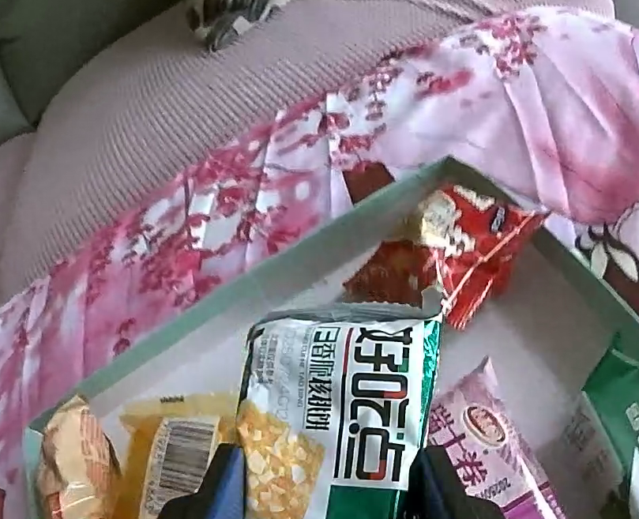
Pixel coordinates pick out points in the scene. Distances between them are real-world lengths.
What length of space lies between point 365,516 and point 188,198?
0.959 ft

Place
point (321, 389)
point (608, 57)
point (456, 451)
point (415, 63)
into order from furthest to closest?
1. point (415, 63)
2. point (608, 57)
3. point (456, 451)
4. point (321, 389)

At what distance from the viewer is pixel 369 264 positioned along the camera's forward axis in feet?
0.737

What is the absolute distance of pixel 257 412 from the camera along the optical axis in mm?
119

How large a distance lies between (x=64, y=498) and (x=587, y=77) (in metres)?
0.397

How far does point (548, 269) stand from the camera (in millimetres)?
202

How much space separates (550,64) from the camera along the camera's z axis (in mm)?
307

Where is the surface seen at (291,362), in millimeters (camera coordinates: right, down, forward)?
(-7, 26, 122)

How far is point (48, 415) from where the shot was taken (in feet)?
0.785

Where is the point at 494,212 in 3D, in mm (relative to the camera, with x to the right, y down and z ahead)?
(73, -21, 194)

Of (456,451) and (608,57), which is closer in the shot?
(456,451)

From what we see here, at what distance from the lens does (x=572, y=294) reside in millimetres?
190

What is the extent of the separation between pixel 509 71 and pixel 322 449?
0.309 meters

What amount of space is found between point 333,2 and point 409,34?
100 mm

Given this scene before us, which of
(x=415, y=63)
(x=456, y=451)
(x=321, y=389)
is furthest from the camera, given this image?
(x=415, y=63)

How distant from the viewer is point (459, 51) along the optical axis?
346mm

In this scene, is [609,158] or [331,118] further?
[331,118]

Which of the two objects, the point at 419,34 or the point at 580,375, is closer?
the point at 580,375

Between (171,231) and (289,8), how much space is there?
30.2cm

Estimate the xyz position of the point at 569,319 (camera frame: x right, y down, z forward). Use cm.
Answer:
(10.8, 2.3, 19.0)

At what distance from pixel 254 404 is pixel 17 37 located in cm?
95.6

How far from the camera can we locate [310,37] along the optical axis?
440 mm

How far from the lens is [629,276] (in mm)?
195
